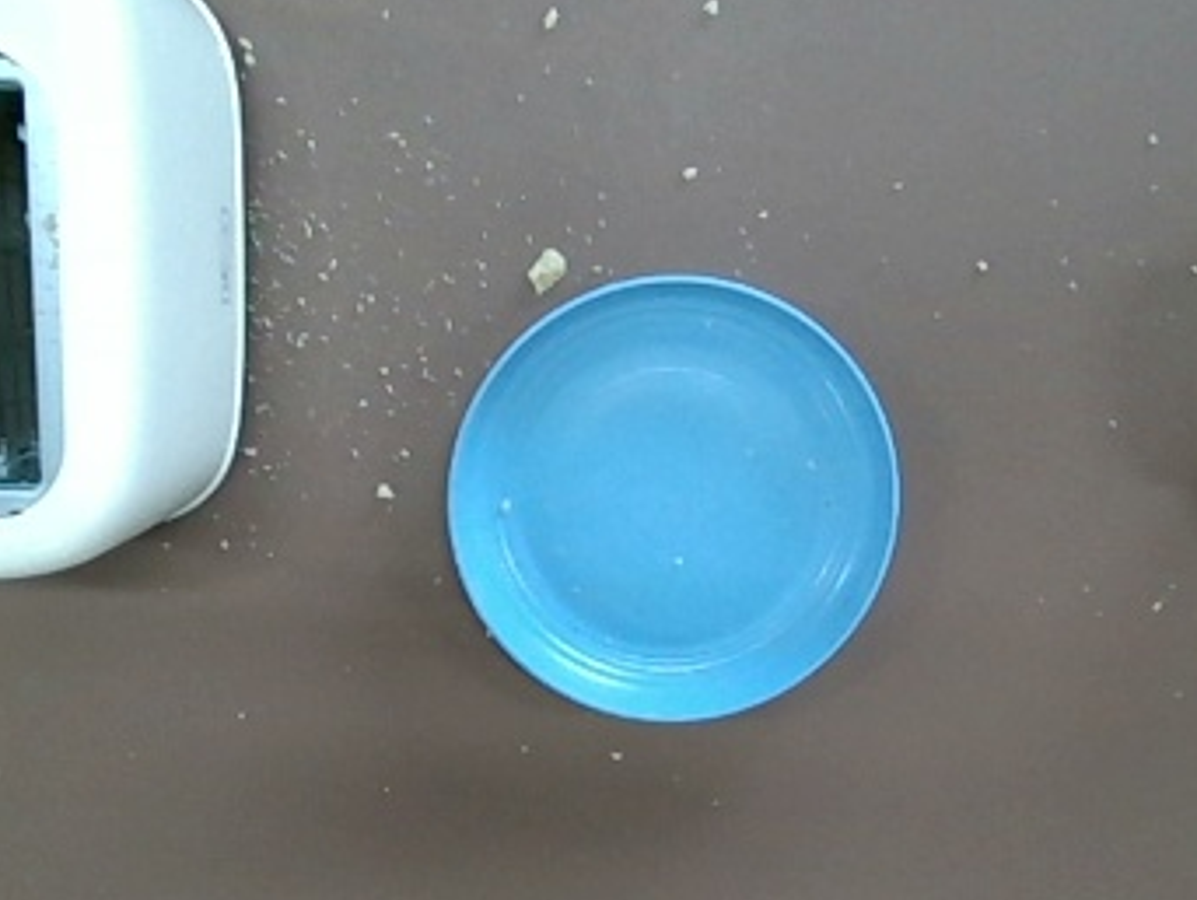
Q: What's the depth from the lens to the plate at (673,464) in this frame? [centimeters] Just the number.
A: 60.8
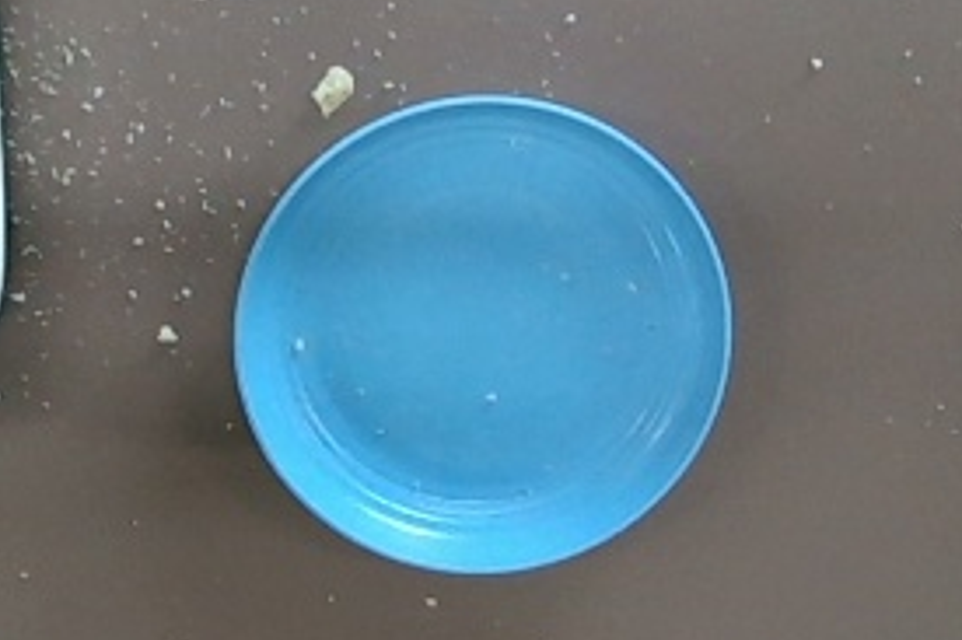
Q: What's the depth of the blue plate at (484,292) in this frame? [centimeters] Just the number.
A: 55.3
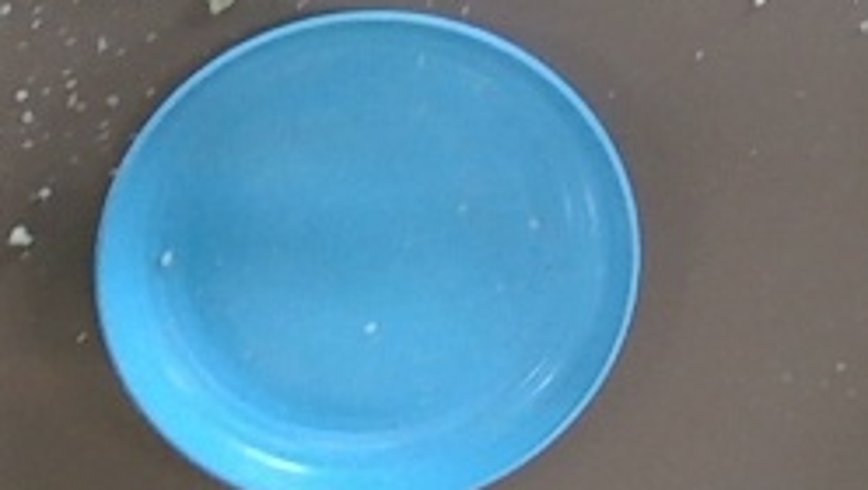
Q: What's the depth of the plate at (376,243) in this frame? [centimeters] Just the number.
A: 50.9
